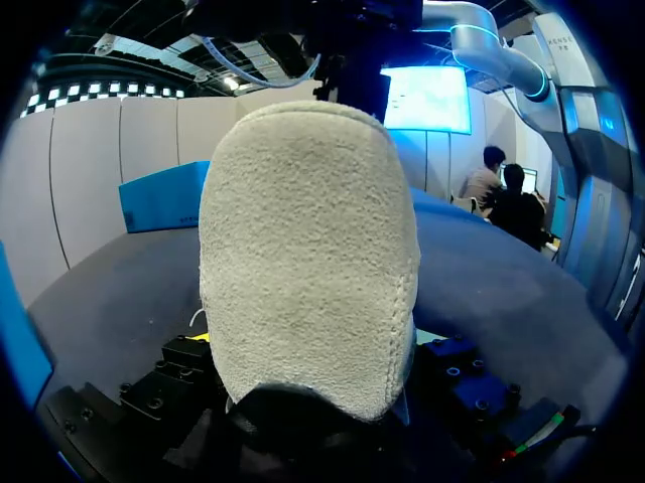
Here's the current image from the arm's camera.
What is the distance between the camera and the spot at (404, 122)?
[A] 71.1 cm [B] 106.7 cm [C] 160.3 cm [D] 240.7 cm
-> C
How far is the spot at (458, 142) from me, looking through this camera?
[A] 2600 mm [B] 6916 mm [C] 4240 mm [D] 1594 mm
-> D
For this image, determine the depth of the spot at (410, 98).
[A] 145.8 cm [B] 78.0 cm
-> A
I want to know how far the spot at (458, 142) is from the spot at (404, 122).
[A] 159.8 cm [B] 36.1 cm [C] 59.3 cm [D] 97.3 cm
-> C
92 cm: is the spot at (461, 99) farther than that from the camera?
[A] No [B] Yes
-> B
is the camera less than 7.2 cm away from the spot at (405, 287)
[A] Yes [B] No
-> A
